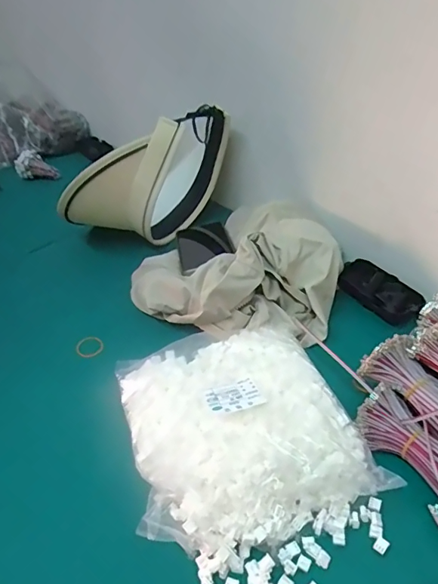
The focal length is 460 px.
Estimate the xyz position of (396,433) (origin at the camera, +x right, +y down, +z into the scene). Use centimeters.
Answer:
(15.3, 12.2, 39.9)

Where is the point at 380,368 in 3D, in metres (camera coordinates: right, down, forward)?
(0.146, 0.069, 0.415)

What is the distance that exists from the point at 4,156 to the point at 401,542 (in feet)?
3.44

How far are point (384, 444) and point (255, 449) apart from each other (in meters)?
0.12

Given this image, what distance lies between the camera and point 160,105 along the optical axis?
120.0 cm

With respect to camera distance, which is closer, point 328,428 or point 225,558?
point 225,558

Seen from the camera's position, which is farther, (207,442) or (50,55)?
(50,55)

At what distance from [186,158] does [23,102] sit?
0.54 metres

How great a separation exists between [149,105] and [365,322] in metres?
0.90

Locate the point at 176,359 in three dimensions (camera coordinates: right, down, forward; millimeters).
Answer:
(-44, 70, 475)

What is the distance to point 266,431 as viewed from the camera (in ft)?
1.25

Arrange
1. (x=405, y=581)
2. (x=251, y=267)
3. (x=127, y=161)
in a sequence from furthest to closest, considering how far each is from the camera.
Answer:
1. (x=127, y=161)
2. (x=251, y=267)
3. (x=405, y=581)

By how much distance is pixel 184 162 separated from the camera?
0.72 metres

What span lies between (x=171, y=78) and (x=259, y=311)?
893mm

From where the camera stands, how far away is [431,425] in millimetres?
388

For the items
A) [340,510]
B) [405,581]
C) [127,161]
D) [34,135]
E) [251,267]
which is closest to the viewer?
[405,581]

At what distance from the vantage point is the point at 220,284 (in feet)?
1.64

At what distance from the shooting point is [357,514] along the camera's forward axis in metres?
0.37

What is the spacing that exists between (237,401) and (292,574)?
0.14m

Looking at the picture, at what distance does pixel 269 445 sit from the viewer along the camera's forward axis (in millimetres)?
368

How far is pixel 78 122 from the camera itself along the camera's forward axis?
1.03 m

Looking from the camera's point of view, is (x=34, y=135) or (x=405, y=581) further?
(x=34, y=135)

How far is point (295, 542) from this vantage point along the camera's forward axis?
1.180ft
